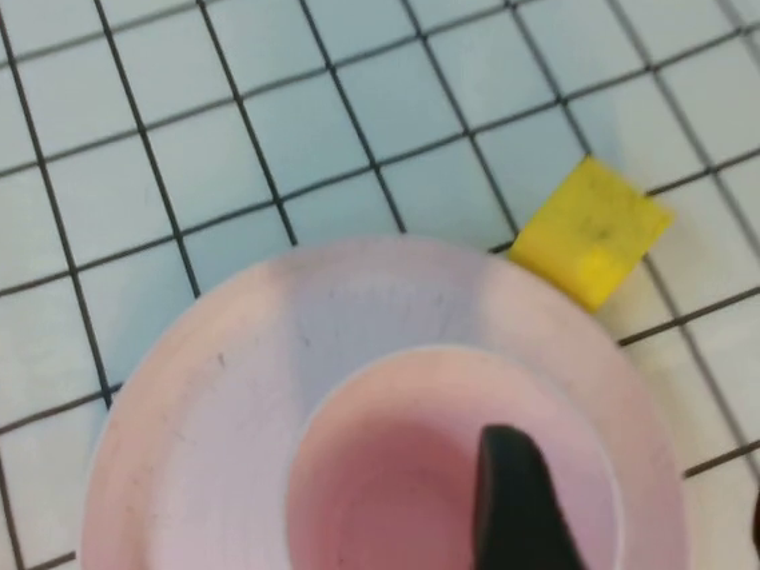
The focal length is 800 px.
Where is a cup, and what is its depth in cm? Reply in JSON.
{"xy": [394, 478], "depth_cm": 26.6}
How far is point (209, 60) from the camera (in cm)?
33.1
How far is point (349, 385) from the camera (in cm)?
26.4
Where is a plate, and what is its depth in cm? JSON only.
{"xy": [194, 395], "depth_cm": 27.4}
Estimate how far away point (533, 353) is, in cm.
27.5
